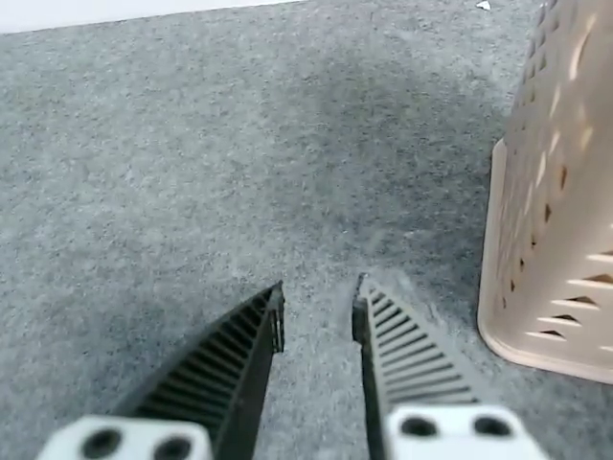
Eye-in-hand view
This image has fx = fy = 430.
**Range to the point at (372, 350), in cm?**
10.0 centimetres

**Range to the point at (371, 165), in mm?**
271 millimetres

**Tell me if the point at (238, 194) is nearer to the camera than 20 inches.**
Yes

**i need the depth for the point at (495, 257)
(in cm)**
21.2 centimetres

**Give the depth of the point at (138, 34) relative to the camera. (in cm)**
40.4 centimetres

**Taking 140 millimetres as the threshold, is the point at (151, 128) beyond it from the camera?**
Yes

